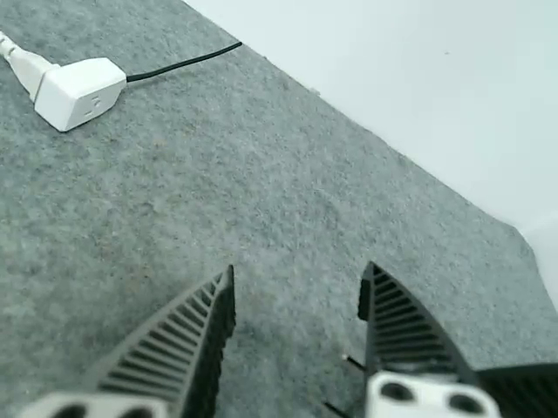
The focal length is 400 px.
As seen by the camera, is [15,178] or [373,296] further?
[15,178]

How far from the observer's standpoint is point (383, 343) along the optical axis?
0.090m

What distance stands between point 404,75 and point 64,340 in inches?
13.56

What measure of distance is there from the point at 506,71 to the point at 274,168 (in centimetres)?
24.7

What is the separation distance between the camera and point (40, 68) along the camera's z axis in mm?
179

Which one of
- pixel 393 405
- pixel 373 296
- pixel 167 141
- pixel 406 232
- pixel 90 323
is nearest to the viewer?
pixel 393 405

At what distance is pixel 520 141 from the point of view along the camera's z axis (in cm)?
40.7

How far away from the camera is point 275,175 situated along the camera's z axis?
0.267 m

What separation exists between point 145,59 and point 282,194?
0.400ft

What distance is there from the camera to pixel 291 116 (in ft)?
1.026

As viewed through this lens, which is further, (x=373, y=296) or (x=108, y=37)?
(x=108, y=37)

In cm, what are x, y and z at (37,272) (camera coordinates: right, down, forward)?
(-9.1, 2.5, 15.5)

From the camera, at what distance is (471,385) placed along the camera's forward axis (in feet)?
0.249

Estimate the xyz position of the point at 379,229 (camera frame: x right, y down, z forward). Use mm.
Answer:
(87, 17, 312)

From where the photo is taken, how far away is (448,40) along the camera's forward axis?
0.341m

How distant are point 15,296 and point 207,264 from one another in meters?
0.084

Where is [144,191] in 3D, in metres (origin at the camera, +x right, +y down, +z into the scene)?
(-0.064, -0.008, 0.201)

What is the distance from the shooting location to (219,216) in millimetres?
222

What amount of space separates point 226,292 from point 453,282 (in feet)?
0.934

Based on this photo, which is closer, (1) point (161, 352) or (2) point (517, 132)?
(1) point (161, 352)

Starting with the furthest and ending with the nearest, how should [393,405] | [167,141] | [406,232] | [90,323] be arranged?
[406,232] > [167,141] > [90,323] > [393,405]

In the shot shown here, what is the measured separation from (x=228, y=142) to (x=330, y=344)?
0.456 ft

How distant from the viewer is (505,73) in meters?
0.358
